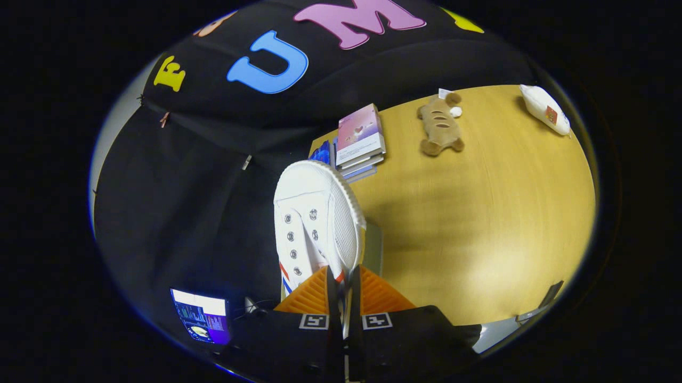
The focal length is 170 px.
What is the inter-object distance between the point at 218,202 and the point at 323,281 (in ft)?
3.417

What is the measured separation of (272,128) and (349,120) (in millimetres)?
583

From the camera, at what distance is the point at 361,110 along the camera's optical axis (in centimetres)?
57.3

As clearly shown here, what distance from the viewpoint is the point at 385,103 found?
65.1cm

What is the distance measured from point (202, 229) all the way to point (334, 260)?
3.362 ft

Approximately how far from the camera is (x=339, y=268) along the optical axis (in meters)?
0.126

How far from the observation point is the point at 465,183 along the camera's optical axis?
0.348 m

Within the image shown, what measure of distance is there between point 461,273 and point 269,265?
102.6cm

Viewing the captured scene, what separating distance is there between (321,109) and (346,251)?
2.708 ft

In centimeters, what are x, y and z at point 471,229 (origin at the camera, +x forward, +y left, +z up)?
(30.6, -27.6, -7.7)

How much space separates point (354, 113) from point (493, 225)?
0.614m

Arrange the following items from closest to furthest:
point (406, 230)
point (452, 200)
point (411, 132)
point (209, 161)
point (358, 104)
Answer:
point (452, 200)
point (406, 230)
point (411, 132)
point (358, 104)
point (209, 161)

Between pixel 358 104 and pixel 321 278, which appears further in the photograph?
pixel 358 104

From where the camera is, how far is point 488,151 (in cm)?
31.7

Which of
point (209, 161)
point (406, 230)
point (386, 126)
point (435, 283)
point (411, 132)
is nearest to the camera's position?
point (435, 283)

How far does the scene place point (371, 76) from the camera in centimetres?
51.7

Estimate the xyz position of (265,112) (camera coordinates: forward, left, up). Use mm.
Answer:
(763, 432, 531)

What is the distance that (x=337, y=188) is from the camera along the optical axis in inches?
5.35

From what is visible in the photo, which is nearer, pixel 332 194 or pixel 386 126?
pixel 332 194

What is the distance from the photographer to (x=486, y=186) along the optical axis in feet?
1.011

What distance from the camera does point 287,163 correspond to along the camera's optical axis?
1147 millimetres

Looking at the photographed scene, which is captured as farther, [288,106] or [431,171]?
[288,106]

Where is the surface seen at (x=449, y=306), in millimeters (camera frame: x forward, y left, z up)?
(258, -227, -273)
